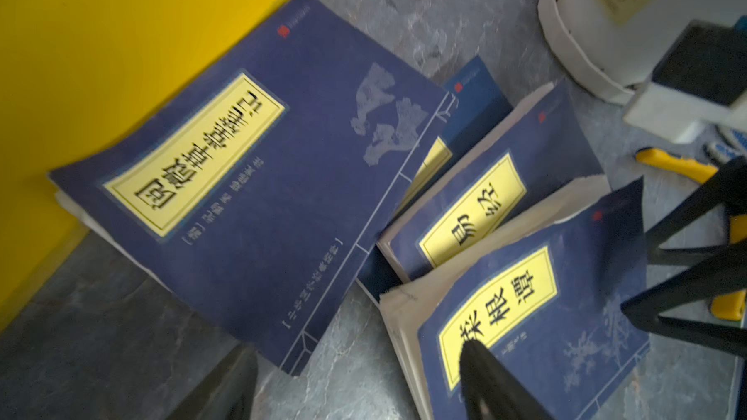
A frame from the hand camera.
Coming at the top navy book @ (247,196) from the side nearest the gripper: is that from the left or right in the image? right
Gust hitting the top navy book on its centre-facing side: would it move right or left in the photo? left
